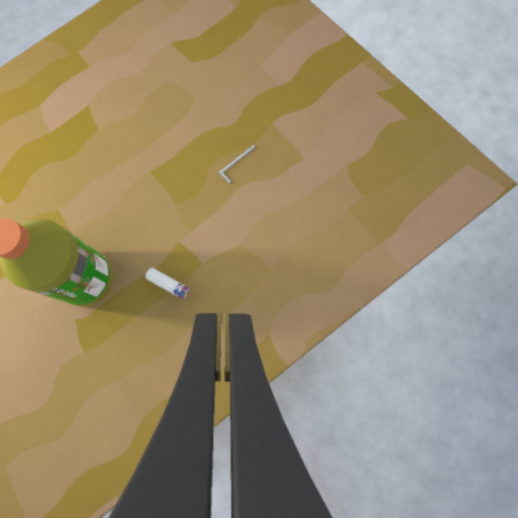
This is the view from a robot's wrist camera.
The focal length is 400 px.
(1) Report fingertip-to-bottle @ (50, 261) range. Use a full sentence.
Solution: Measured at the fingertips, my distance to the bottle @ (50, 261) is 26.2 cm.
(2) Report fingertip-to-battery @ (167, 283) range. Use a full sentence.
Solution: Measured at the fingertips, my distance to the battery @ (167, 283) is 31.7 cm.
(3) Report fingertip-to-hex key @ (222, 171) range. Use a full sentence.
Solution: Measured at the fingertips, my distance to the hex key @ (222, 171) is 37.4 cm.
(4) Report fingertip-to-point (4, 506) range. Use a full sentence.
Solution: Measured at the fingertips, my distance to point (4, 506) is 42.8 cm.
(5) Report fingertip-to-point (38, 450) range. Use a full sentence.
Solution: Measured at the fingertips, my distance to point (38, 450) is 39.5 cm.
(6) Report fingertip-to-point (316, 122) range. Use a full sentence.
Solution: Measured at the fingertips, my distance to point (316, 122) is 42.2 cm.
